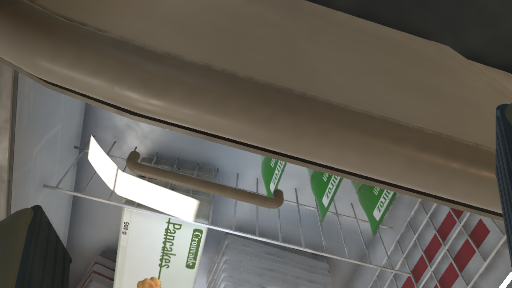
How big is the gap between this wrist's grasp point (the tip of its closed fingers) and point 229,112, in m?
0.28

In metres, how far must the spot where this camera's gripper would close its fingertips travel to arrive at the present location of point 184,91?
0.29

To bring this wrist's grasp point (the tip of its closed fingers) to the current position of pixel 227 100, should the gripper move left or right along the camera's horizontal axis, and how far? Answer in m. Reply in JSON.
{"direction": "left", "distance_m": 0.028}

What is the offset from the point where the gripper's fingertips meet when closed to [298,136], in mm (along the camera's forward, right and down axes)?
(289, 38, -20)

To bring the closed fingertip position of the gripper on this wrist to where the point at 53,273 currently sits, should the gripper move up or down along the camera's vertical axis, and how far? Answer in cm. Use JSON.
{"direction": "down", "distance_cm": 2.2}

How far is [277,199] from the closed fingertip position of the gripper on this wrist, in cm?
34.1

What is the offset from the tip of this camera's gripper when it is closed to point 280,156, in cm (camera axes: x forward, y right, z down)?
(33.6, 2.4, 0.0)

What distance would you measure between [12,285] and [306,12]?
2.808 feet

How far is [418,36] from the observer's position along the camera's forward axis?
1.12 meters

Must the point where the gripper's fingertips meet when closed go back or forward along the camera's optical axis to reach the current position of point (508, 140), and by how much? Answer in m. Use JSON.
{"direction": "back", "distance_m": 0.027}

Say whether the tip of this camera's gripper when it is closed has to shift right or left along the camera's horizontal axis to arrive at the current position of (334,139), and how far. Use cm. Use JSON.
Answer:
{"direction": "right", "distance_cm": 7.3}

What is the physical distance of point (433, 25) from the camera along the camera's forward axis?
3.645ft

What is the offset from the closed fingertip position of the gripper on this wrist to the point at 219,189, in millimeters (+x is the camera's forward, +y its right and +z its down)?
(325, -40, 34)

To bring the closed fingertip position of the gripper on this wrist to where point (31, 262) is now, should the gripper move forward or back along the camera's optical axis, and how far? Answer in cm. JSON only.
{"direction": "back", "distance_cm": 2.0}

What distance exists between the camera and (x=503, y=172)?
10.1 cm

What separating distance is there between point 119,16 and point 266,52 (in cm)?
17.3

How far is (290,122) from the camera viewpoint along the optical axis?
41.2cm

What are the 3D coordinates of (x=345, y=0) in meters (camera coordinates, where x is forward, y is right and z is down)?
(1.083, 0.221, -0.355)

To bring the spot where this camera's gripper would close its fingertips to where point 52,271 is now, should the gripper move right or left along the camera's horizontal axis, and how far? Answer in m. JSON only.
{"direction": "left", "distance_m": 0.057}

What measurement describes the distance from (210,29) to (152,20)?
0.07m
